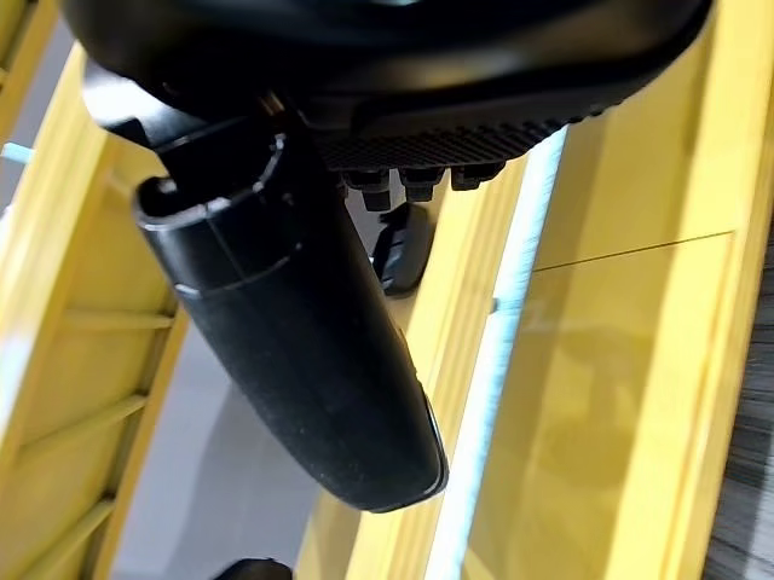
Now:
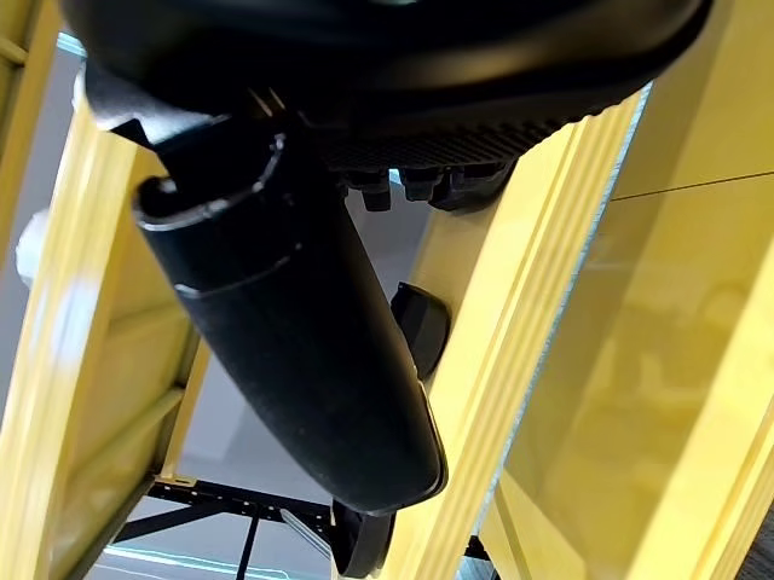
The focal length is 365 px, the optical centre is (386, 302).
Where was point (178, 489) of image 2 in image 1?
out of view
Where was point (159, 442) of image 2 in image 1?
[84, 566]
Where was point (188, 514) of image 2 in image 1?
out of view
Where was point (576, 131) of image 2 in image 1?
[465, 238]
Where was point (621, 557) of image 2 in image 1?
out of view
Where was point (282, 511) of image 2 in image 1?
out of view
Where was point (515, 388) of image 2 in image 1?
hidden
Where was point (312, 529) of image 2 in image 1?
out of view
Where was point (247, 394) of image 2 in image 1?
on the gripper
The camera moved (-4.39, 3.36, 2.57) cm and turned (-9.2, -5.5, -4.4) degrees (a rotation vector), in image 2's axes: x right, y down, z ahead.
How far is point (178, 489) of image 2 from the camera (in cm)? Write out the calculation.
In image 1: out of view, so can't triangulate
Estimated depth ≈ 80.5 cm
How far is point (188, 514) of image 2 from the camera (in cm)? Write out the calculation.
In image 1: out of view, so can't triangulate
Estimated depth ≈ 76.7 cm
